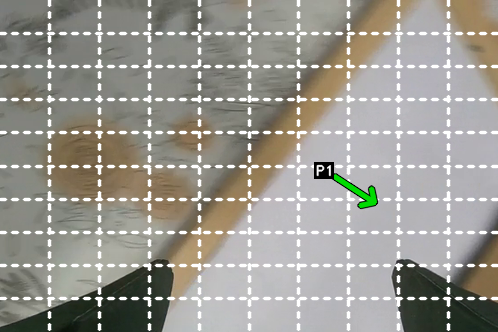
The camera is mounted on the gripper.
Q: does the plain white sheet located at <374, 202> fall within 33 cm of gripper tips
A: yes
